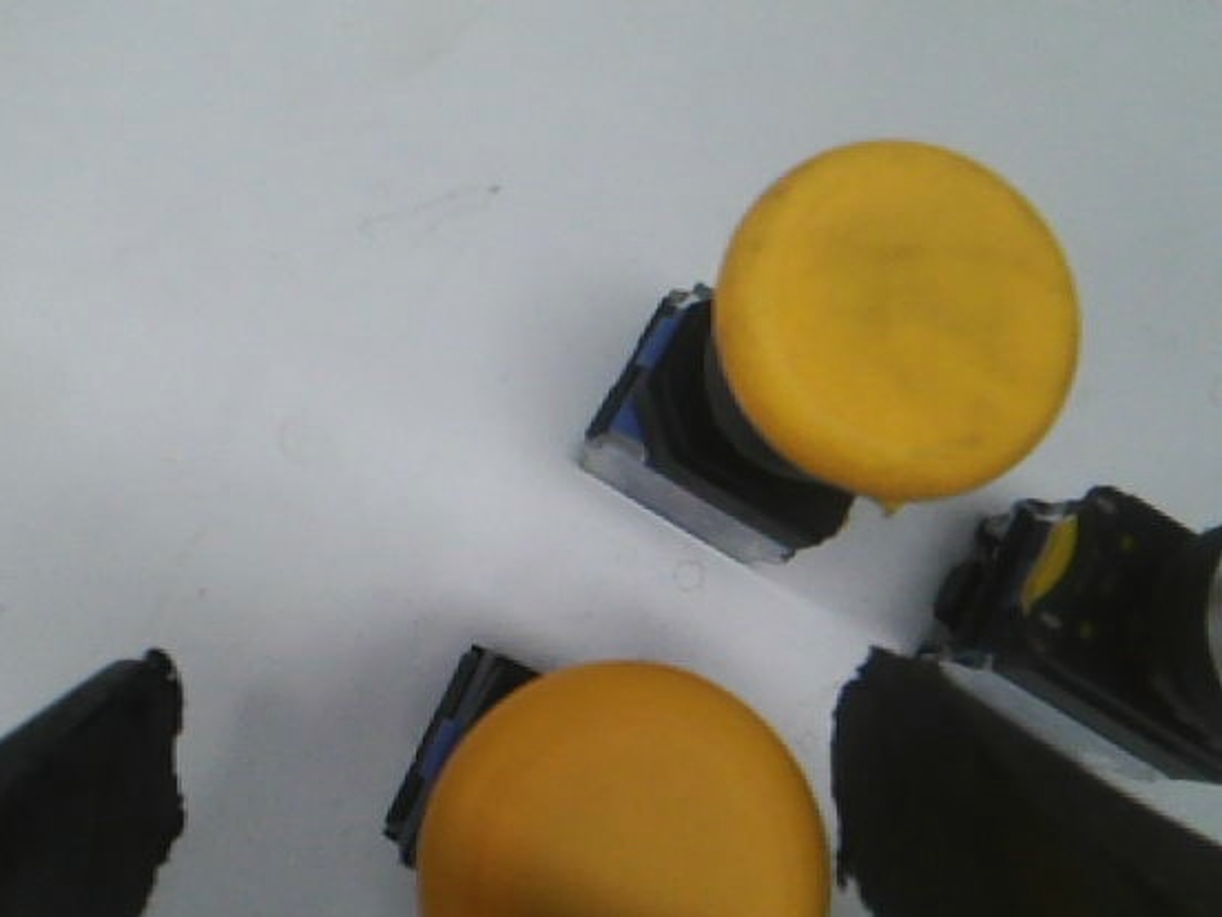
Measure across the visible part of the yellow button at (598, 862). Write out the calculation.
Physical size ≈ 3.8 cm
Edges: (419, 862), (826, 862)
Size in the image = 826 - 419 = 407 px
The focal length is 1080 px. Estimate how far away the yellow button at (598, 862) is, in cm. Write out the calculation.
Distance from the camera = focal length * physical size / size in the image = 1080 * 3.8 / 407 = 10.1 cm
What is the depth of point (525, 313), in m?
0.185
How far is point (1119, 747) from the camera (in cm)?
16.0
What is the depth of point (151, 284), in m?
0.178
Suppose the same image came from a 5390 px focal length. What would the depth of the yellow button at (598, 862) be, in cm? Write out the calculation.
Distance from the camera = focal length * physical size / size in the image = 5390 * 3.8 / 407 = 50.3 cm
